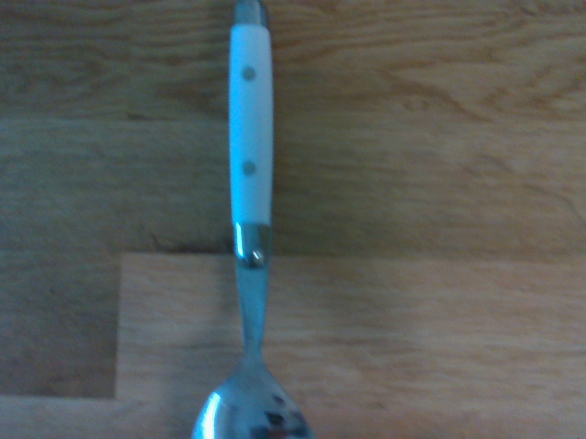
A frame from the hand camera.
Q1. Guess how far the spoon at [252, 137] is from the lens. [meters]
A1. ~0.195 meters

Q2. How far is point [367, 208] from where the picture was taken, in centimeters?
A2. ~20.9 centimeters

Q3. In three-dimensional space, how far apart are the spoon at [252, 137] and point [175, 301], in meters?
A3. ~0.067 meters

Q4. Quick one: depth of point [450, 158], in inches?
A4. ~8.3 inches

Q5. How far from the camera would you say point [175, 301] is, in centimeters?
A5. ~20.5 centimeters

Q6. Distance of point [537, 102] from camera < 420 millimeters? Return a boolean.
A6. true

